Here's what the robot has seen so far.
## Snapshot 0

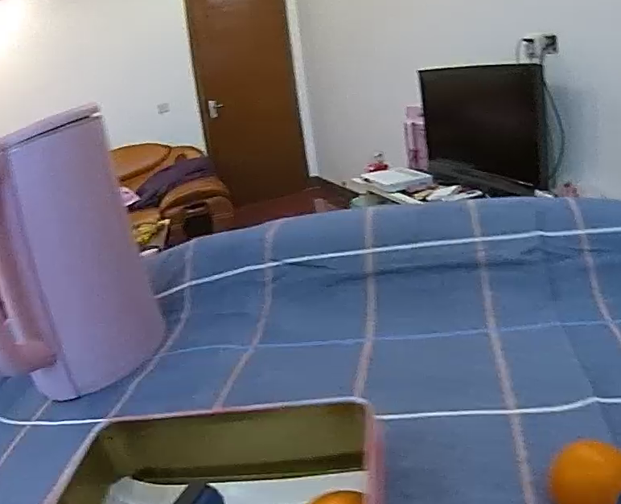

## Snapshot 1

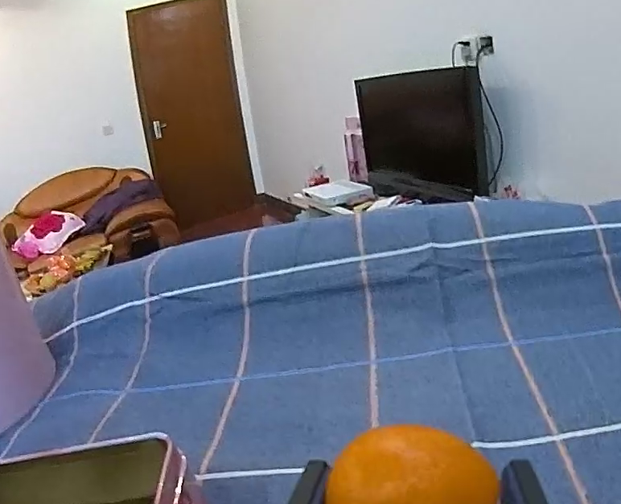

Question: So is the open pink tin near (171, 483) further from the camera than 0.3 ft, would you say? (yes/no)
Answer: yes

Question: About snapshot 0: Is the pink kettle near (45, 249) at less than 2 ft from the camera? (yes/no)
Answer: yes

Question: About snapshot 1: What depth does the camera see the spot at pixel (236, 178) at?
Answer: That's 14.6 ft.

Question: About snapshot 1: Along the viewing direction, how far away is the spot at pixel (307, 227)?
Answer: 1.3 ft, roughly.

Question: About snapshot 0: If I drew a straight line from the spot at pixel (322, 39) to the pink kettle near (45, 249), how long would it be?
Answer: ~12.3 ft

